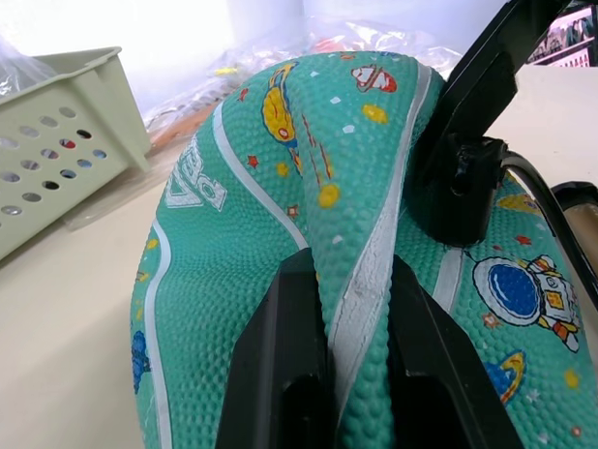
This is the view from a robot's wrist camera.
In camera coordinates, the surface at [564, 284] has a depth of 10.5 centimetres.
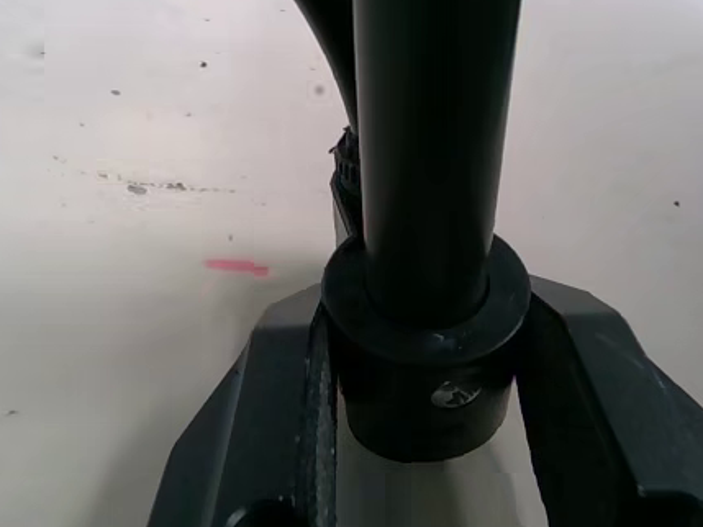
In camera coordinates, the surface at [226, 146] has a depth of 14.8 centimetres.
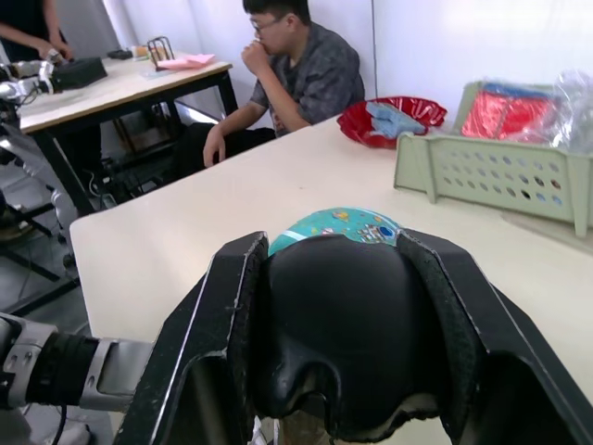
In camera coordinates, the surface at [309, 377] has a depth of 6.3 centimetres.
